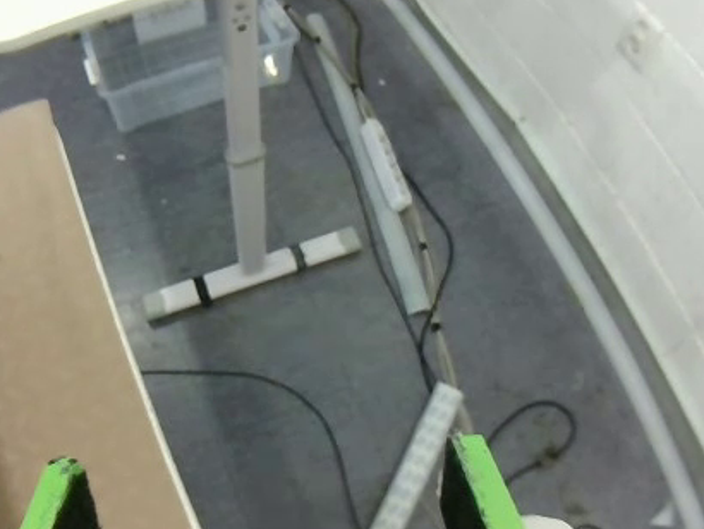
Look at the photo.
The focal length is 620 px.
The camera is separated from point column 251, row 138 by 0.95 m.
Of point column 134, row 280 and point column 272, row 69, nearest the camera position is point column 134, row 280.
In the real scene, point column 272, row 69 and point column 254, row 332 are separated by 0.72 m, point to point.
